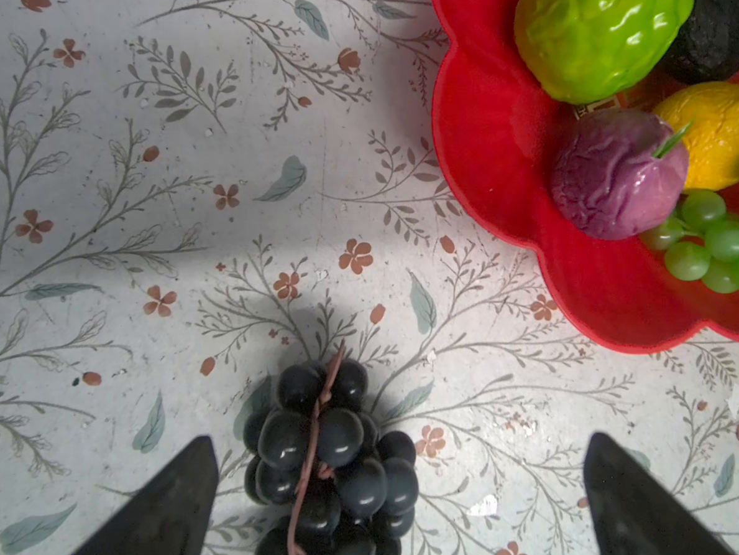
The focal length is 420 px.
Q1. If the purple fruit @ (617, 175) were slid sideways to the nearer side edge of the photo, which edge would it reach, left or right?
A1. right

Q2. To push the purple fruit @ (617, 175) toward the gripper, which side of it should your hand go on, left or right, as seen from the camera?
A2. right

